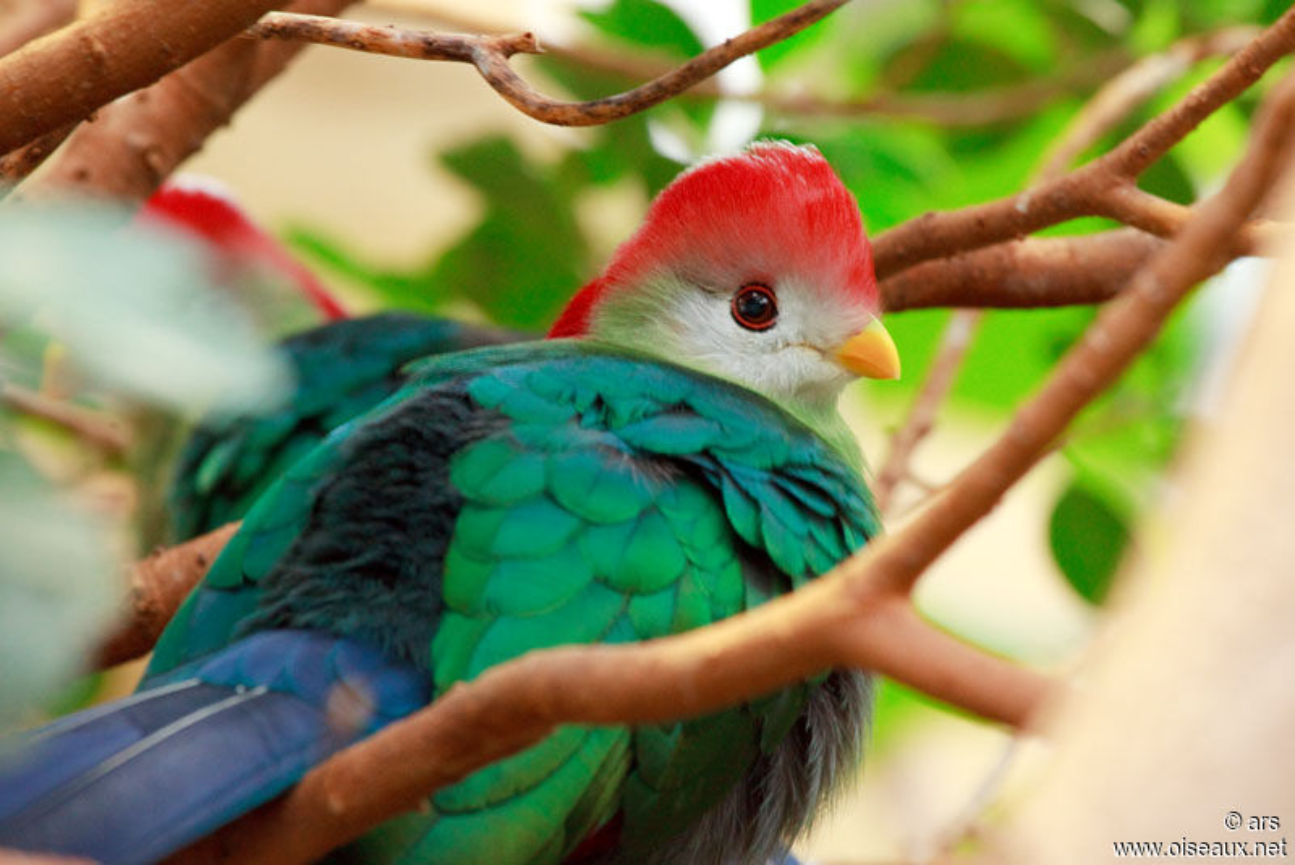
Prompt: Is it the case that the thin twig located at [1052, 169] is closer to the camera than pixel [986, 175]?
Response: Yes

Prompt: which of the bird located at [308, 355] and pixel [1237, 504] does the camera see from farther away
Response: The bird located at [308, 355]

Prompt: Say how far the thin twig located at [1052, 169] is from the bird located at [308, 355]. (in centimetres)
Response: 18.9 centimetres

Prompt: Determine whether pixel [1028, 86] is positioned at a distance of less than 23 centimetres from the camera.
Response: No

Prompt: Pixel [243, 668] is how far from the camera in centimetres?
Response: 36.9 centimetres

